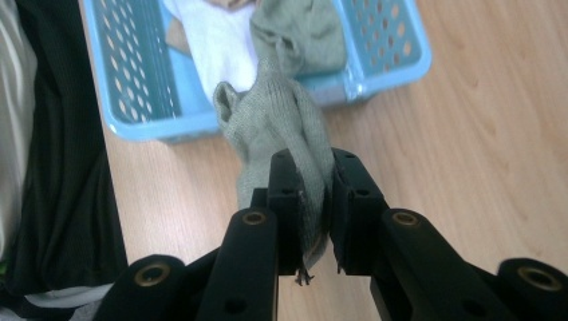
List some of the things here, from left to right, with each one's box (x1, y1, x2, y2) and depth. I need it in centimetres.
black cloth: [5, 0, 127, 296]; 28.0 cm
white cloth: [25, 284, 113, 308]; 30.2 cm
blue plastic basket: [83, 0, 431, 142]; 24.0 cm
white cloth: [163, 0, 257, 103]; 24.2 cm
beige sock: [166, 17, 192, 56]; 25.4 cm

